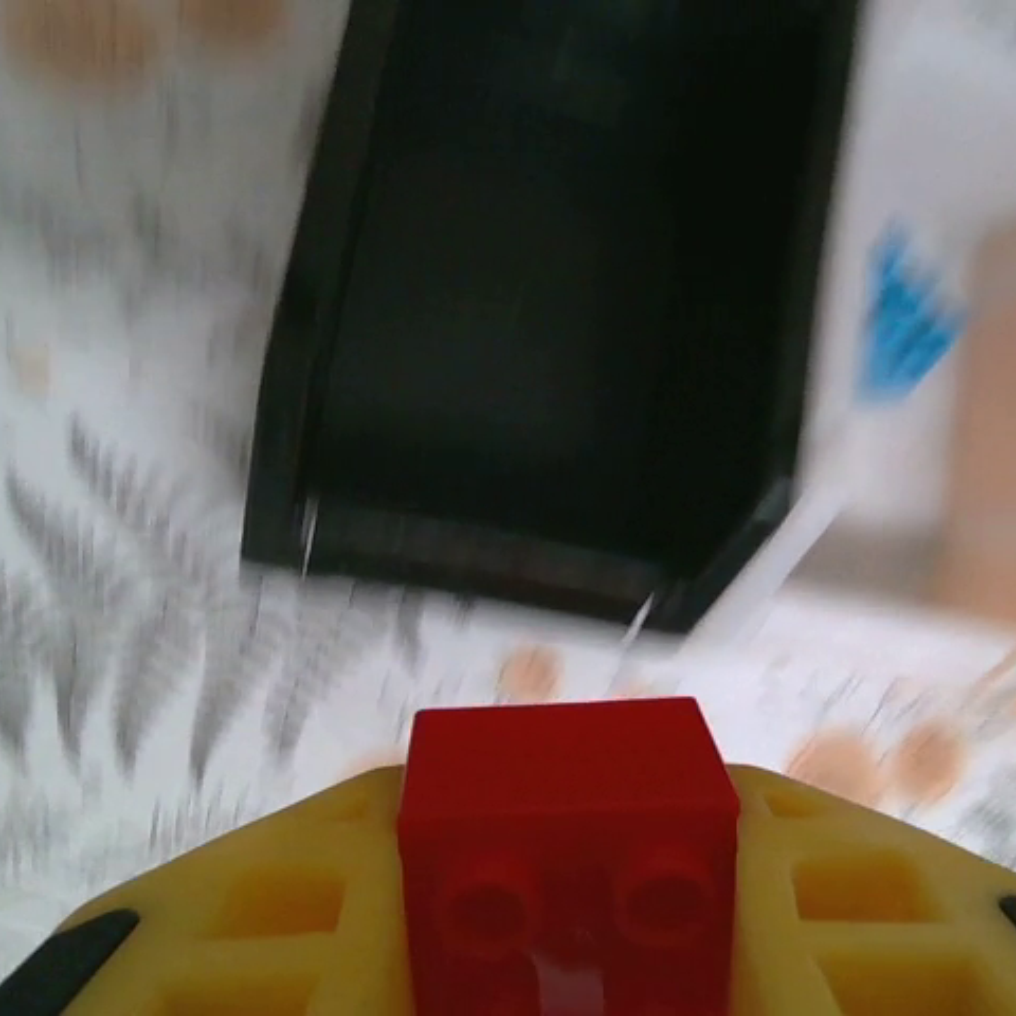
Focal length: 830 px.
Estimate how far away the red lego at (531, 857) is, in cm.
7.2
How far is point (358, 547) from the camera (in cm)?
20.1
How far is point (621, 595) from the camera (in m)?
0.219
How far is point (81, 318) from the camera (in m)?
0.219
